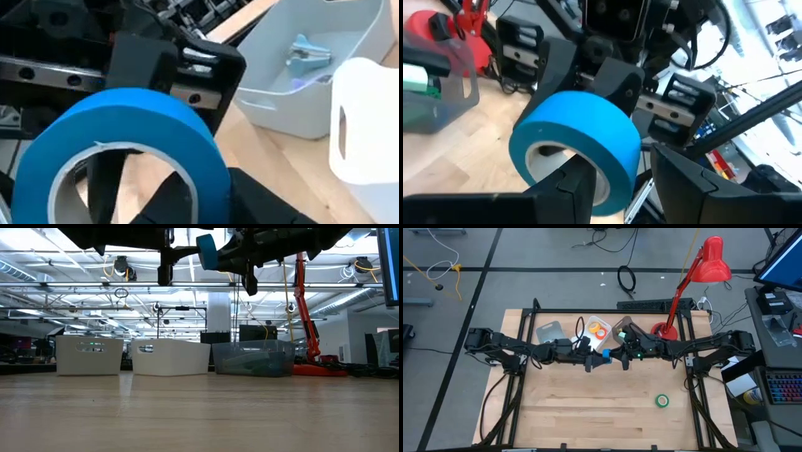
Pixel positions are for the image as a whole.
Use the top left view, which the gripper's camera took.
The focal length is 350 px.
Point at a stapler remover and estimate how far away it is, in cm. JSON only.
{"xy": [306, 55], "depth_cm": 47.1}
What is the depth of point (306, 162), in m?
0.37
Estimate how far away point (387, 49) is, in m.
0.40
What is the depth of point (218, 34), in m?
0.69
